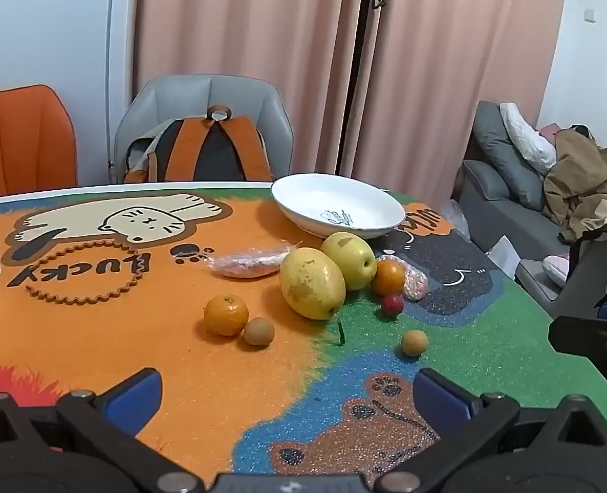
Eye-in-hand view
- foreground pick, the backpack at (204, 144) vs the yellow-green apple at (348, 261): The yellow-green apple.
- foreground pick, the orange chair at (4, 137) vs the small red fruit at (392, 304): The small red fruit.
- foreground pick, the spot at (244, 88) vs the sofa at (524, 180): The spot at (244, 88).
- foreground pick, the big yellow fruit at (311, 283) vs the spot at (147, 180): The big yellow fruit at (311, 283).
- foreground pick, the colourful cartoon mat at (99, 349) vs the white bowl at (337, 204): The colourful cartoon mat.
